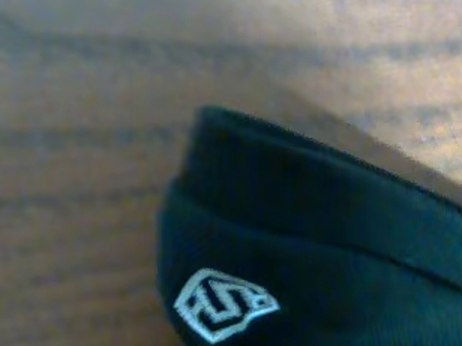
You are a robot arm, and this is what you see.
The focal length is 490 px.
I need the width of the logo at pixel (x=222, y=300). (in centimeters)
1.4 centimeters
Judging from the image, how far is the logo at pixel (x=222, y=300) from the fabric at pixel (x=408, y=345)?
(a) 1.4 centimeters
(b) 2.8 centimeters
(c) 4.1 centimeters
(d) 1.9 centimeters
c
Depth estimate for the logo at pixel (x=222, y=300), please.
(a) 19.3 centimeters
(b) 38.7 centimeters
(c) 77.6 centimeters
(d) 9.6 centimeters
d
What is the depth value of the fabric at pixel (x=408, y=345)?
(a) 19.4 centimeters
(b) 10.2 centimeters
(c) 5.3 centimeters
b
